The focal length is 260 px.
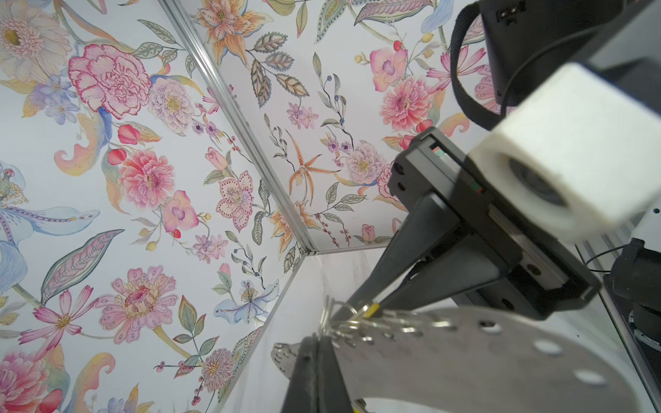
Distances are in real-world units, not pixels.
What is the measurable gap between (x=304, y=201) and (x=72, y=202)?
1.969 ft

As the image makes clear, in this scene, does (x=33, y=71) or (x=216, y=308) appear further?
(x=216, y=308)

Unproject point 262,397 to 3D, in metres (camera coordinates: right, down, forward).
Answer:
(-0.152, 0.394, 0.573)

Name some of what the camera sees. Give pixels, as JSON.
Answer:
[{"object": "keyring", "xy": [473, 365]}]

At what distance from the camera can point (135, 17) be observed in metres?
0.617

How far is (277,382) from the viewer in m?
0.587

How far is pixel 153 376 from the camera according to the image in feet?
1.783

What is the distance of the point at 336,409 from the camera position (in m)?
0.064

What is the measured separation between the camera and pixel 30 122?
0.441 metres

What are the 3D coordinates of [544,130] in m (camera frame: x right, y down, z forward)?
(0.048, -0.016, 0.061)

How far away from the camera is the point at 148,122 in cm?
61.1

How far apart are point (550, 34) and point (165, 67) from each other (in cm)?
80.4

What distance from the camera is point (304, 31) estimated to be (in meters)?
0.627

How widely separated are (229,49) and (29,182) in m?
0.529

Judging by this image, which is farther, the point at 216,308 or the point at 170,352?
the point at 216,308

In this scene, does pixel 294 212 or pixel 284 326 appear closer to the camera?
pixel 284 326

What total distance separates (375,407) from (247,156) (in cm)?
71.5

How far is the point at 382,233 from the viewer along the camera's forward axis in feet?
2.877
